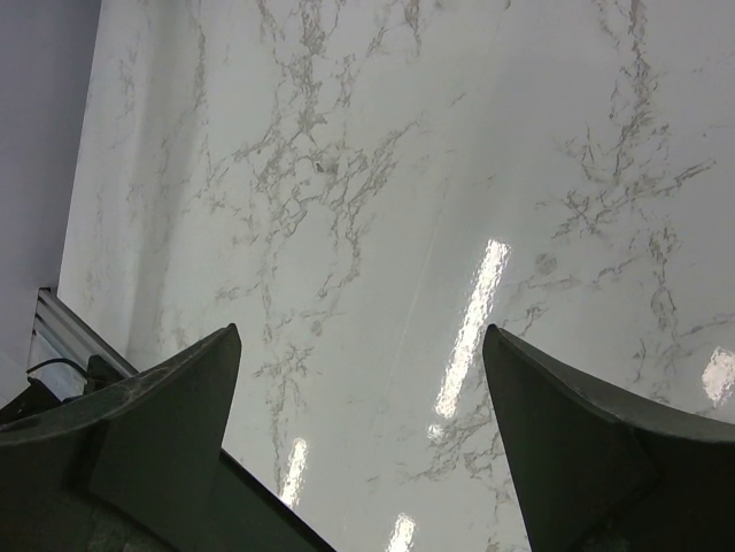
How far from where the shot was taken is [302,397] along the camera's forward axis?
39.5 cm

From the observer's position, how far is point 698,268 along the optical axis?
23.4 centimetres

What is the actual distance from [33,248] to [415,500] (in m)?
0.701

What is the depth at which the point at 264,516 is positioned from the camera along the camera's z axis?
0.420 m

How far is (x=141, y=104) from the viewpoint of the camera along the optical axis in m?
0.547

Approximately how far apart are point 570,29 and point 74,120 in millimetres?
695

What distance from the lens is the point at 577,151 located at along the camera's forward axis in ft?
0.879

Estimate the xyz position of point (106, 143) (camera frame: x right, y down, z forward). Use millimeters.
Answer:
(-348, -180, 598)

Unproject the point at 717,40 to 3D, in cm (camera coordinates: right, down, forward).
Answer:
(18.1, -12.2, 23.0)

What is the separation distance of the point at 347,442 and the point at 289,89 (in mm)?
311

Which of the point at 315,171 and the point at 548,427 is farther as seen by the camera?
the point at 315,171

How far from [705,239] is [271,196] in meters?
0.327

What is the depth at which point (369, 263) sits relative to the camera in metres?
0.354

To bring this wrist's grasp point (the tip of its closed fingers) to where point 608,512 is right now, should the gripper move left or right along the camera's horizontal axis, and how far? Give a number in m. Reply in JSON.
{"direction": "right", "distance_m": 0.042}

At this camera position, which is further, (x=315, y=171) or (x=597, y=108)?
(x=315, y=171)

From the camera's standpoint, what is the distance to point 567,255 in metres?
0.271

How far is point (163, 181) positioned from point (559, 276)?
445mm

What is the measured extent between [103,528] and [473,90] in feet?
1.014

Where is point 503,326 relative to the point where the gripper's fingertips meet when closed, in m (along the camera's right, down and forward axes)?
(0.092, 0.011, 0.144)

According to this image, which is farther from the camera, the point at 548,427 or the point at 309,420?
the point at 309,420

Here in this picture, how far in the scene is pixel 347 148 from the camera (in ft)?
1.201

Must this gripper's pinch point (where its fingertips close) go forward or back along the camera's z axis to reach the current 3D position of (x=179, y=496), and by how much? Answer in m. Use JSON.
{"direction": "back", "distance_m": 0.046}

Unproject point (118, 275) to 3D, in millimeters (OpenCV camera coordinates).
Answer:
(-320, -2, 579)

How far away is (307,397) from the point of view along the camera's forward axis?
1.285 ft

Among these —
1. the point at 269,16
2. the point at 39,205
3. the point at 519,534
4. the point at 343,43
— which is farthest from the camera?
the point at 39,205

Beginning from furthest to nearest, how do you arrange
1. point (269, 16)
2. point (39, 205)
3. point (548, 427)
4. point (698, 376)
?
point (39, 205) > point (269, 16) > point (698, 376) > point (548, 427)

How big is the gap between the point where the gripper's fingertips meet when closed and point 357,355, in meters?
0.215
